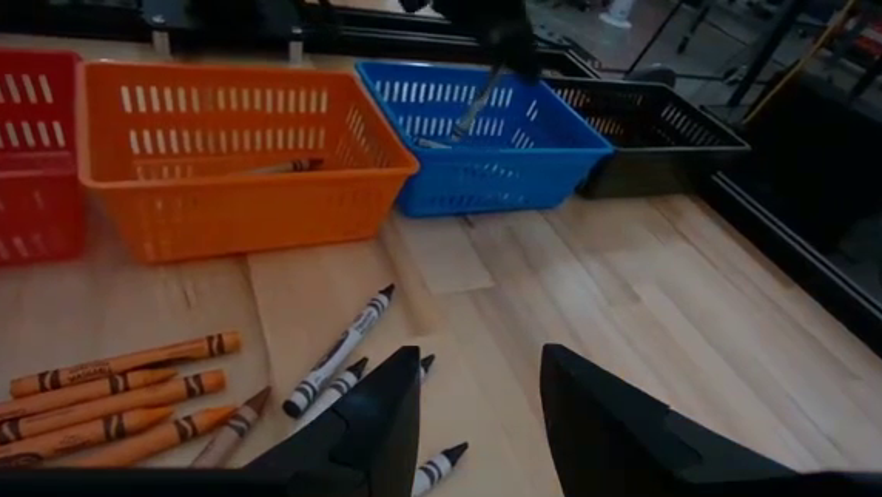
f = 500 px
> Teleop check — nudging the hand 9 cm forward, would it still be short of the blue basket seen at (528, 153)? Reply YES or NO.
YES
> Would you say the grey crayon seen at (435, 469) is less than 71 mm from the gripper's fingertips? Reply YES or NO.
NO
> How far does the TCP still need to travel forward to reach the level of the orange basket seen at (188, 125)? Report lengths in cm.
Approximately 21.4 cm
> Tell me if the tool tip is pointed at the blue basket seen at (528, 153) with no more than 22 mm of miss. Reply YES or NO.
NO
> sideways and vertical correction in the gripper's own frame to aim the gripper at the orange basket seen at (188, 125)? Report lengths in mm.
156 mm left, 37 mm up
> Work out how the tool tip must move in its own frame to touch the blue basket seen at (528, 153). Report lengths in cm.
4.8 cm right, 2.0 cm up, 21.7 cm forward
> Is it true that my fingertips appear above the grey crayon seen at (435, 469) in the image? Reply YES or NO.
YES
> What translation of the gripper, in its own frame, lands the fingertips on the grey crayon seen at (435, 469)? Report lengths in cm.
0.9 cm left, 8.9 cm down, 6.8 cm forward
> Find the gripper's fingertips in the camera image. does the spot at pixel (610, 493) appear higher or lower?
Lower
